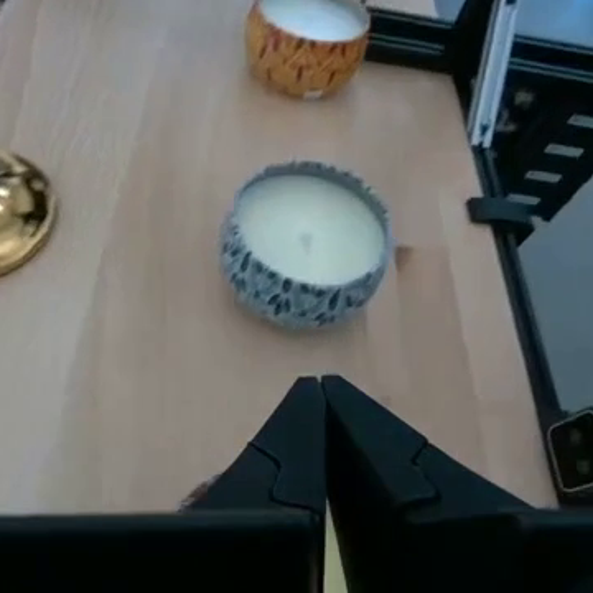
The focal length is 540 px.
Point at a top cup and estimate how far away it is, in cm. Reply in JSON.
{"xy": [305, 33], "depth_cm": 25.4}
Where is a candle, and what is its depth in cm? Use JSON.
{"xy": [305, 239], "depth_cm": 19.4}
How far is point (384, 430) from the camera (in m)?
0.079
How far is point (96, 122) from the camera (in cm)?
24.9
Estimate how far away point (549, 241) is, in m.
1.652
